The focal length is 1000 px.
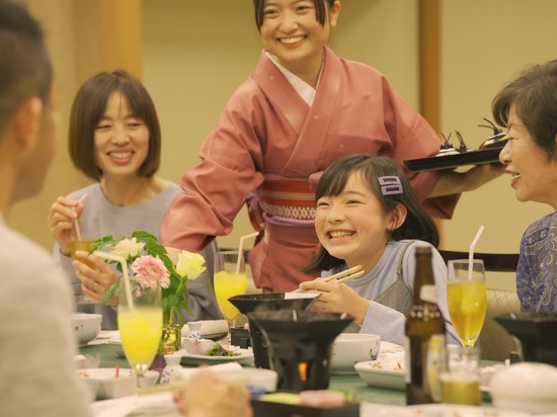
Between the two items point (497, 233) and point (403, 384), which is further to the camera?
point (497, 233)

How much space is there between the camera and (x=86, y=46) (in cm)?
502

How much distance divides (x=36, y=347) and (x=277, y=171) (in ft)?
7.57

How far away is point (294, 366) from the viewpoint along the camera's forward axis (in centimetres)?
159

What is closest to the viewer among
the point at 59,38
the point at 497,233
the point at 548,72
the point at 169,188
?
the point at 548,72

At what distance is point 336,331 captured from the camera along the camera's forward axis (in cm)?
158

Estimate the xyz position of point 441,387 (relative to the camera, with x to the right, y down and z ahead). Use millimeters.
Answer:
(253, 278, 1554)

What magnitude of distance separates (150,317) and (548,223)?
111cm

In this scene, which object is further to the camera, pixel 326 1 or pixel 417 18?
pixel 417 18

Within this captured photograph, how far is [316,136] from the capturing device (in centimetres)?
336

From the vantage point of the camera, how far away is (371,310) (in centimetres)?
231

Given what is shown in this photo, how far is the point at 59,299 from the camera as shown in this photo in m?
1.15

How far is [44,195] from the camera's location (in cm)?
510

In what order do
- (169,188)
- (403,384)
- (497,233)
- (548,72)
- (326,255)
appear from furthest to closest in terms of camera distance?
(497,233)
(169,188)
(326,255)
(548,72)
(403,384)

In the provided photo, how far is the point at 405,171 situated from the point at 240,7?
8.86 ft

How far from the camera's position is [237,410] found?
1346mm

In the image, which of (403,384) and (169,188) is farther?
(169,188)

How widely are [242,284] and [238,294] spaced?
33mm

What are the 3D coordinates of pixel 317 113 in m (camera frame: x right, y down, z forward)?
(0.13, -0.32, 3.39)

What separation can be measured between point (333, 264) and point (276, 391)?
1.44 m

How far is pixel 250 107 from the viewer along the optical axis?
3383mm

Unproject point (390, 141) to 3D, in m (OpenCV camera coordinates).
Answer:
(0.39, -0.23, 3.44)

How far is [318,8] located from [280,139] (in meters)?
0.45
